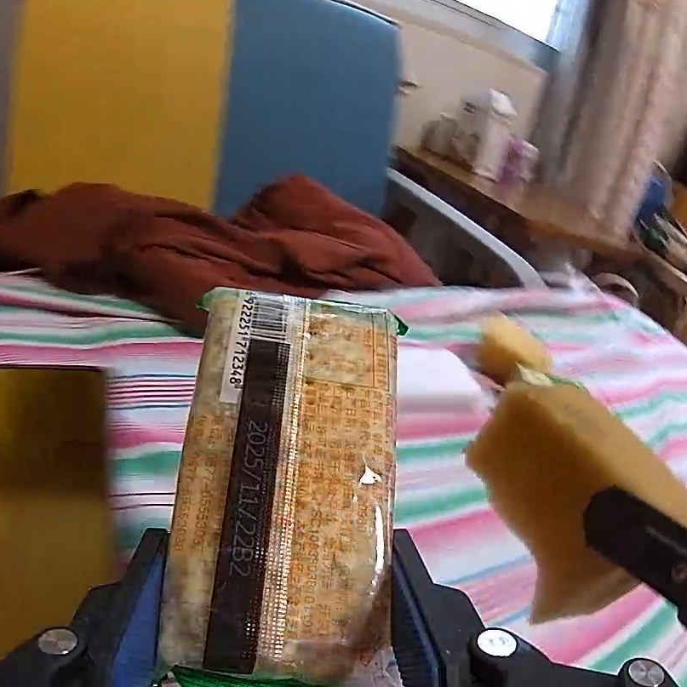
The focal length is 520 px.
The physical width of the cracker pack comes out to 4.8 centimeters.
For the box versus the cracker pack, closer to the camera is the cracker pack.
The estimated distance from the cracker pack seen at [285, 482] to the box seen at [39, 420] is 18.3 centimeters.
